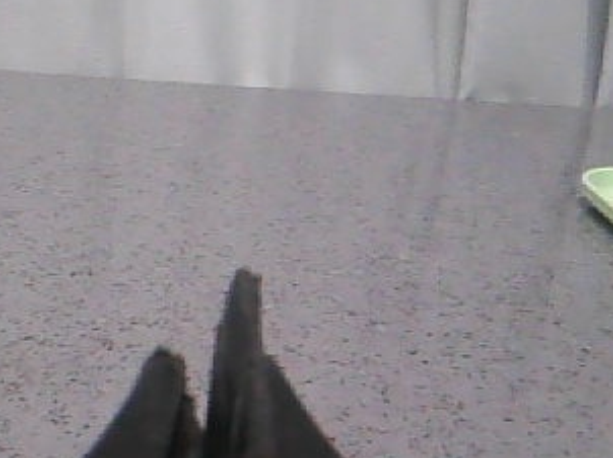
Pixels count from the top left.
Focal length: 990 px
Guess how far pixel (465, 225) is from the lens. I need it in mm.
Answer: That's 500 mm.
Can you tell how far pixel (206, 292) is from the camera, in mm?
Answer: Somewhere near 394 mm.
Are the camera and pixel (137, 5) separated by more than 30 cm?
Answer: Yes.
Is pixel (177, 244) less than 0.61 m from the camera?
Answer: Yes.
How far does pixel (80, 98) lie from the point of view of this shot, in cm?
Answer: Somewhere near 67.4 cm.
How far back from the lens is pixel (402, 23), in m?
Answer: Its depth is about 0.756 m.
